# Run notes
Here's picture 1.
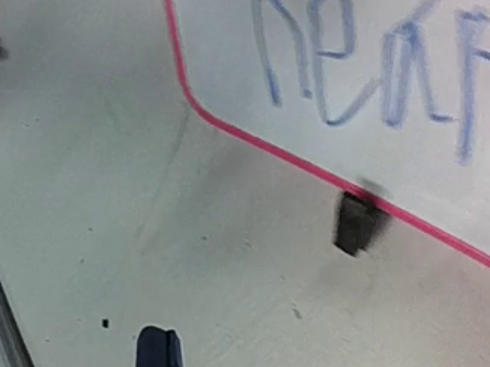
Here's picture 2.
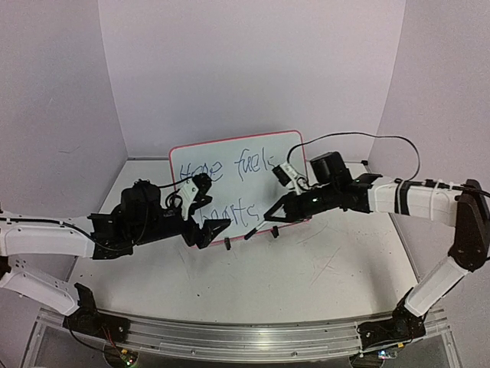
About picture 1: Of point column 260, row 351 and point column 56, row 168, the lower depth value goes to point column 260, row 351.
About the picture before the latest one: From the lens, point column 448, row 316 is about 9 in away.
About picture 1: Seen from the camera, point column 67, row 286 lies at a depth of 14 in.
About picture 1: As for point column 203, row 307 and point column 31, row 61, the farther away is point column 31, row 61.
